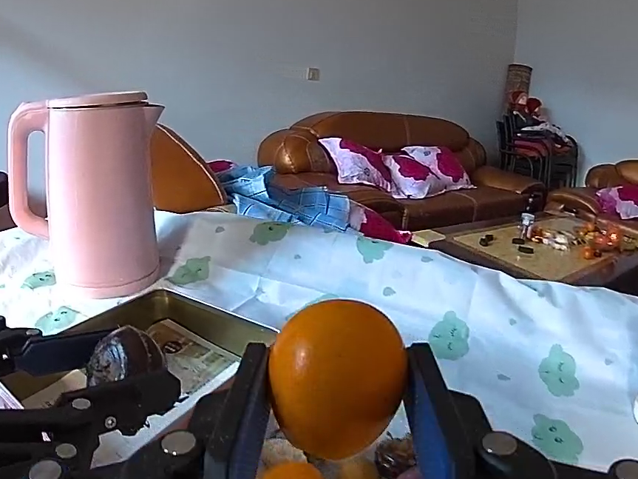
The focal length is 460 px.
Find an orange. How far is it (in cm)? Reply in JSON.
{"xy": [338, 358], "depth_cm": 10.1}
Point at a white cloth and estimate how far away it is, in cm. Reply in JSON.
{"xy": [265, 278], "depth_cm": 53.5}
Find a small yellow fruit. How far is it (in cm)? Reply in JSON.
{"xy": [355, 475], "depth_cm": 25.6}
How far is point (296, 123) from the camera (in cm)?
306.6
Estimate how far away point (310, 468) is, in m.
0.25
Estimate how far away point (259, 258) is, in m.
0.55
